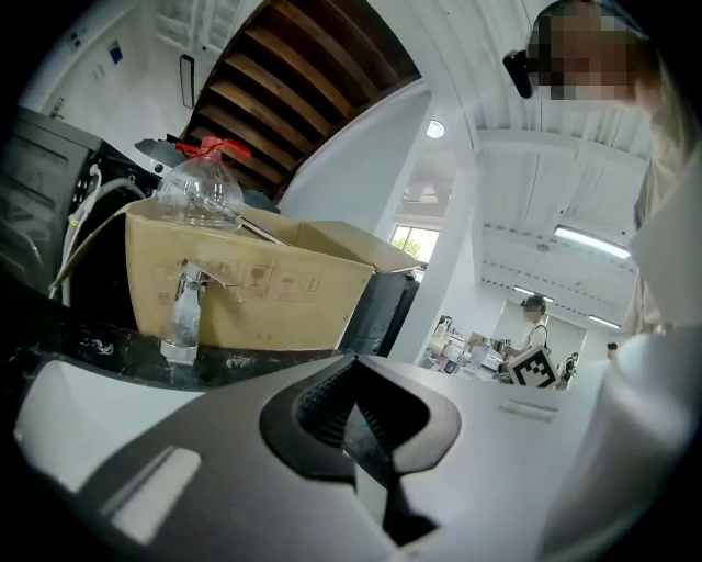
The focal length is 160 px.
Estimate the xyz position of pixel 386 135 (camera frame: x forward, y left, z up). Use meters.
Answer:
(0.966, -0.241, 1.046)

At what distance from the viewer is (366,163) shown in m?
1.004

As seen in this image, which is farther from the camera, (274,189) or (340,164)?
(274,189)

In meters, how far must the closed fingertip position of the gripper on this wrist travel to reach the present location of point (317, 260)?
0.254

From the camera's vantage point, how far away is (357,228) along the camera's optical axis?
0.831 meters

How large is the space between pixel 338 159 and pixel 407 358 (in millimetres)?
1846

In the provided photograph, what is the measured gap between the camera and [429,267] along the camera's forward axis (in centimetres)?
139.6

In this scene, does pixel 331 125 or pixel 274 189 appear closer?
pixel 331 125

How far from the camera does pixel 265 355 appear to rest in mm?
331

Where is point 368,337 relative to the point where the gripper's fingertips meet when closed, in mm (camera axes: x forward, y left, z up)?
(970, -91, -339)

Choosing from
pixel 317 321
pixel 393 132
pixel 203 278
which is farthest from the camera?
pixel 393 132

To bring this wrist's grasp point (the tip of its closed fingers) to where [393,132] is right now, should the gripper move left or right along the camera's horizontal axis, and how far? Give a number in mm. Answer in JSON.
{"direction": "right", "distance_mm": 275}

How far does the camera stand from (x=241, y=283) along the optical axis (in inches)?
10.34

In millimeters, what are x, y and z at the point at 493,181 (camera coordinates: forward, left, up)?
(1491, -1709, 1201)

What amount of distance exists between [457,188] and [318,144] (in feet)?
4.705

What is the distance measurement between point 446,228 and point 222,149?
161.6cm

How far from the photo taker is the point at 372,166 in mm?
955

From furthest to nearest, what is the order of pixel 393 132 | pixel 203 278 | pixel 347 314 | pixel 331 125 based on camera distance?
1. pixel 331 125
2. pixel 393 132
3. pixel 347 314
4. pixel 203 278

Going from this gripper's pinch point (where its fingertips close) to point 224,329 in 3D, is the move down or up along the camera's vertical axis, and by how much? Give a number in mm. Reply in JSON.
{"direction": "down", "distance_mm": 46}

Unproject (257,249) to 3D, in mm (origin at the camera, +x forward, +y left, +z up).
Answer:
(257, 164, 51)

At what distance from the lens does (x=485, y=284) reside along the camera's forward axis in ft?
16.390

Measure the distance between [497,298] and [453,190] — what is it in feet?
17.414

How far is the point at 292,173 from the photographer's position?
1603mm

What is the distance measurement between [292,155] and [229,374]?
6.375ft

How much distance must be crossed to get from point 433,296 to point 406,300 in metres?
0.350

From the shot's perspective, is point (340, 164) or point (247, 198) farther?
point (340, 164)

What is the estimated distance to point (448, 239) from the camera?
134.5cm
